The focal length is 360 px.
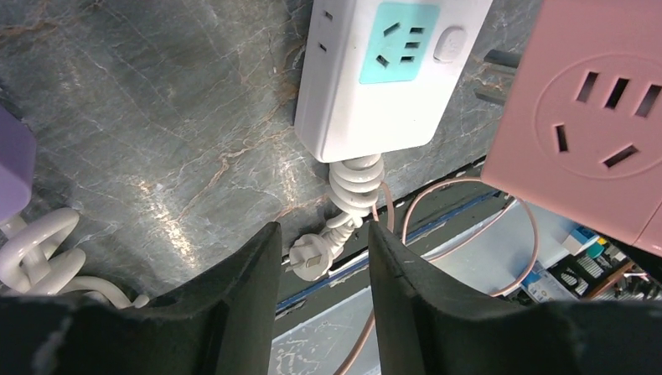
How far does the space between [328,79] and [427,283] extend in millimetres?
97

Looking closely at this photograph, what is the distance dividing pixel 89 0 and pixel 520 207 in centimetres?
49.0

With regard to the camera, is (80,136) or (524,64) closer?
(524,64)

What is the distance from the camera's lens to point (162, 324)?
0.04 m

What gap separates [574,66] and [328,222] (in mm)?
189

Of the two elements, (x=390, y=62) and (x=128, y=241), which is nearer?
(x=390, y=62)

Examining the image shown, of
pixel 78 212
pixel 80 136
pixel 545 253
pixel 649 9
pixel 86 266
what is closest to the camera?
pixel 649 9

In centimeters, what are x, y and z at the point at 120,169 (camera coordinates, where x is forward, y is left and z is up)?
(16.0, 9.4, 0.8)

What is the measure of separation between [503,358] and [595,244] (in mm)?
899

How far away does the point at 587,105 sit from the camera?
0.09 metres

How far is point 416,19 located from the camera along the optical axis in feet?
0.48

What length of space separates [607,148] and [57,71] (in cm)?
17.2

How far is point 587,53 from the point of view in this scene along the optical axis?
88 millimetres

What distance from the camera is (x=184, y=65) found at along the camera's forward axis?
14.4 cm

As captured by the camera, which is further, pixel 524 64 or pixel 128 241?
pixel 128 241

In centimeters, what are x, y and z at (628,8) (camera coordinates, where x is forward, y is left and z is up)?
(8.1, -6.7, 4.0)

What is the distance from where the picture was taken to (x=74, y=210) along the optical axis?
16.2 cm

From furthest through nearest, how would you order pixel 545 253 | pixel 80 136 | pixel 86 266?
pixel 545 253, pixel 86 266, pixel 80 136

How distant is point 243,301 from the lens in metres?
0.08

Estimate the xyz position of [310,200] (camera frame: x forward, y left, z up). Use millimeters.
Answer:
(244, 14, -9)

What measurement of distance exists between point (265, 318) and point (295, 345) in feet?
1.04

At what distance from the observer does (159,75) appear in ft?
0.47

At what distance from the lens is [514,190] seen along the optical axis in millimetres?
111
